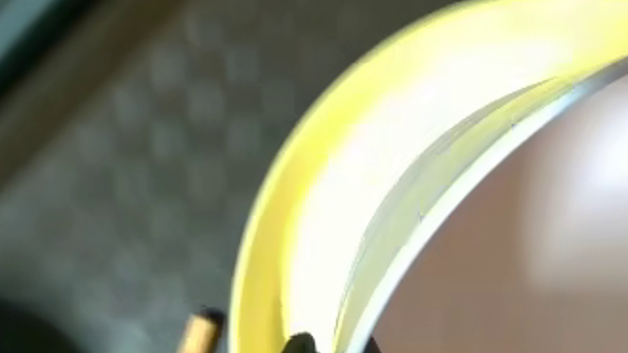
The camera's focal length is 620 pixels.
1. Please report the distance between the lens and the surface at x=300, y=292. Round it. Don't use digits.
Seventeen centimetres
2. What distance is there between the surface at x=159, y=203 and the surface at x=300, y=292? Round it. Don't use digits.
Six centimetres
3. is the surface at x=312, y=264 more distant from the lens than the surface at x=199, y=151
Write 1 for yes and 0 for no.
0
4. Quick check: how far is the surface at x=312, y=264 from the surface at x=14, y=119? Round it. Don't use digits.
Eleven centimetres
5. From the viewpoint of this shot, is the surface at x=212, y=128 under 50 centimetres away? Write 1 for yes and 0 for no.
1
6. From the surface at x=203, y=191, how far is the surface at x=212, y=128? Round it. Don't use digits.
Two centimetres
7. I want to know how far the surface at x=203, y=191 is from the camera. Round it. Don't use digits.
Twenty centimetres
